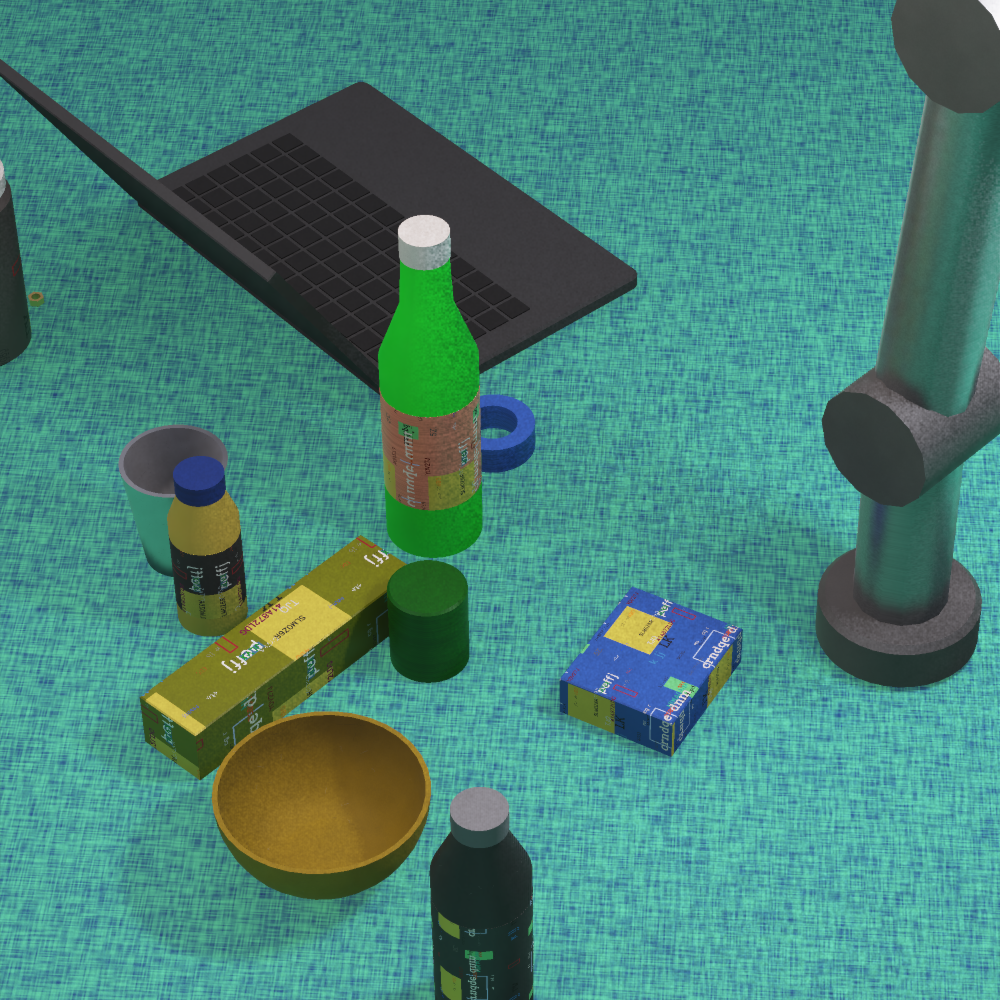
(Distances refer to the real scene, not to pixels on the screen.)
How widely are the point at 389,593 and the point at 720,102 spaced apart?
2.012ft

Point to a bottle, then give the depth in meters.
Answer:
(482, 904), 1.630 meters

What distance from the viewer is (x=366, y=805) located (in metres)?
1.82

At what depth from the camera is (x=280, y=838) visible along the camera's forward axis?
1805 millimetres

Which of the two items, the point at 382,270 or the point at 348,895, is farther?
the point at 382,270

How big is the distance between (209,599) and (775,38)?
0.73m

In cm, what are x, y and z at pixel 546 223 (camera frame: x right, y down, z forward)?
(3.2, -19.0, 220.6)

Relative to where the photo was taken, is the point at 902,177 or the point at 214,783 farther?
the point at 902,177

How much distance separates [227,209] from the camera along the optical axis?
222.1 centimetres

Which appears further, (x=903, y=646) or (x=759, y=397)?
(x=759, y=397)

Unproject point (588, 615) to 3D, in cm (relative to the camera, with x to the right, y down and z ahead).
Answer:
(5.4, 7.0, 194.0)

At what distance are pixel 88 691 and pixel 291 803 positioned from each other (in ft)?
0.53

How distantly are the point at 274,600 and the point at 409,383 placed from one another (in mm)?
151

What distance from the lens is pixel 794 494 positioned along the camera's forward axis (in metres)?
2.02

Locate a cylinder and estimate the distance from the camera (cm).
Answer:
(428, 621), 186.3 cm

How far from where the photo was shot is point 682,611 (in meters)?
1.90

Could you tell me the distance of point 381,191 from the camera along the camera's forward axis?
7.335 ft

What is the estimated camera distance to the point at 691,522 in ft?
6.56

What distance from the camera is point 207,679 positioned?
6.070 ft
